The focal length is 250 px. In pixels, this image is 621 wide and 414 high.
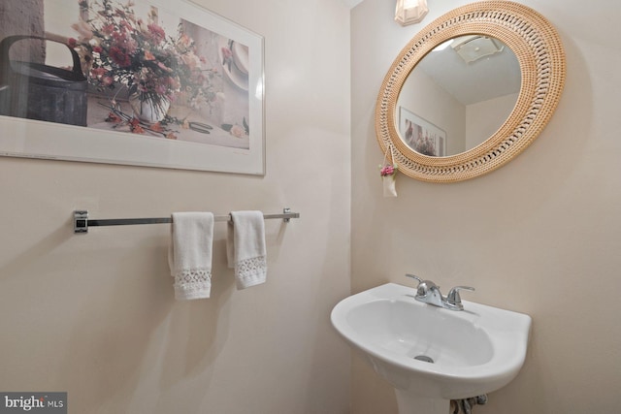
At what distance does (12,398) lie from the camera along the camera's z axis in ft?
2.07

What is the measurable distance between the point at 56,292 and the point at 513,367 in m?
1.20

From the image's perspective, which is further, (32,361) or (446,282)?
(446,282)

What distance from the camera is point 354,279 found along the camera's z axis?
4.60 ft

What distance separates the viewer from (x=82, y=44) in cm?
70

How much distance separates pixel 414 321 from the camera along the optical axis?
1.00 metres

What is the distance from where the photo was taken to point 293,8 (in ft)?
3.79

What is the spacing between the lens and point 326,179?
1291 millimetres

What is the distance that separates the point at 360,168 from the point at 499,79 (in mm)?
668

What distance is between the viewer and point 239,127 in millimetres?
980

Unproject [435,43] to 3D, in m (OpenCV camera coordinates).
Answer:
(0.53, -0.70, 1.06)

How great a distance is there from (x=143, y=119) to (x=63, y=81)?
0.63ft

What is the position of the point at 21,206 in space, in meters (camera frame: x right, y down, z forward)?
(-0.74, 0.00, 0.63)

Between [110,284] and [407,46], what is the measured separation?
4.91 ft

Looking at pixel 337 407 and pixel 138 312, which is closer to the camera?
pixel 138 312

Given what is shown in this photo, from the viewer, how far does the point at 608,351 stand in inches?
28.8

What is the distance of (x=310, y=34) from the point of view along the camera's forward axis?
122 centimetres

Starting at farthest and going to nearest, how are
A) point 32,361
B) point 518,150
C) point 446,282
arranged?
point 446,282 → point 518,150 → point 32,361

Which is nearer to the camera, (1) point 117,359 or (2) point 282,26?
(1) point 117,359

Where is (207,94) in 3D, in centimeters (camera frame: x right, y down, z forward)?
(-38, -41, 91)

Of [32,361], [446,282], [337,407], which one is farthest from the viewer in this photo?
[337,407]

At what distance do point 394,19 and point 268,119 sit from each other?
0.80 metres

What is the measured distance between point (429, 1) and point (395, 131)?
1.87 feet
